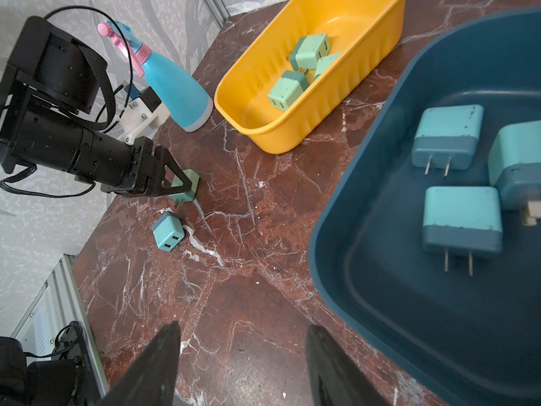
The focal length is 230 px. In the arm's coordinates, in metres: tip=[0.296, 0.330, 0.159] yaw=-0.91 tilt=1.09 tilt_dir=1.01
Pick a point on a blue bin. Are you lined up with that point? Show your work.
Blue bin: at (479, 334)
Going straight down, the gripper lands at: (333, 341)
Error right in the picture ≈ 0.098 m
Error up in the picture ≈ 0.004 m
Picture right, in the arm's axes = (cos(yaw), sin(yaw)) = (cos(-0.91), sin(-0.91)) = (0.614, -0.790)
Picture up, in the arm's axes = (-sin(yaw), cos(yaw)) = (0.790, 0.614)
Move = error right · picture right + error up · picture up = 0.098 · (0.614, -0.790) + 0.004 · (0.790, 0.614) = (0.063, -0.075) m
Goal = tip + move = (0.296, 0.330) + (0.063, -0.075) = (0.359, 0.255) m
Distance to move = √(0.063² + (-0.075)²) = 0.098 m
Lined up (within 0.02 m)? 0.098 ≥ 0.02, so no
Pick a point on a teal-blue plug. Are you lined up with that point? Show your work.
Teal-blue plug: at (168, 229)
Going straight down, the gripper lands at: (333, 341)
Error right in the picture ≈ -0.210 m
Error up in the picture ≈ 0.139 m
Picture right, in the arm's axes = (cos(yaw), sin(yaw)) = (cos(-0.91), sin(-0.91)) = (0.614, -0.790)
Picture up, in the arm's axes = (-sin(yaw), cos(yaw)) = (0.790, 0.614)
Move = error right · picture right + error up · picture up = -0.210 · (0.614, -0.790) + 0.139 · (0.790, 0.614) = (-0.019, 0.251) m
Goal = tip + move = (0.296, 0.330) + (-0.019, 0.251) = (0.277, 0.581) m
Distance to move = √((-0.019)² + 0.251²) = 0.252 m
Lined up (within 0.02 m)? 0.252 ≥ 0.02, so no
